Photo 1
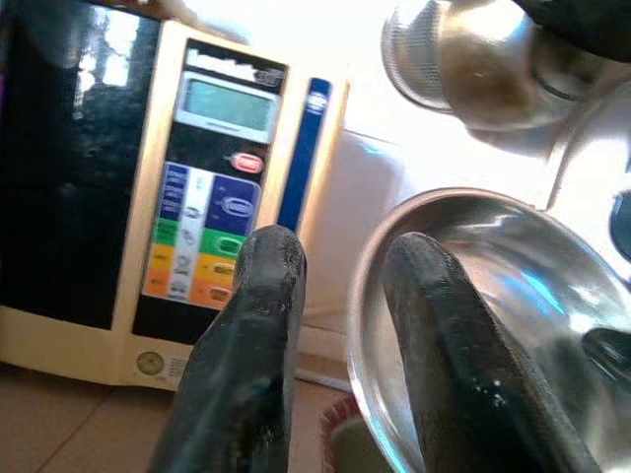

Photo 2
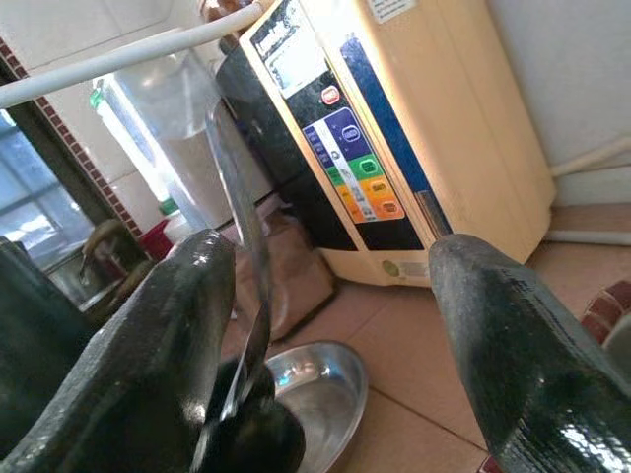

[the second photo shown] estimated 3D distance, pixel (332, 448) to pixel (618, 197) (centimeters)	33.3
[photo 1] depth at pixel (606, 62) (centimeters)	36.5
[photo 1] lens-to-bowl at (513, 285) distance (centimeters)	19.8
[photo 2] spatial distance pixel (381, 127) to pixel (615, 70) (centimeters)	19.7
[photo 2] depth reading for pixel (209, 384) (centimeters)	7.4
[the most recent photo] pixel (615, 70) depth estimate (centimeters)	30.6
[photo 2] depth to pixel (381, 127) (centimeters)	28.6
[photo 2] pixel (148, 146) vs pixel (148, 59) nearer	pixel (148, 59)
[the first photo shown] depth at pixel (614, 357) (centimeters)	17.3
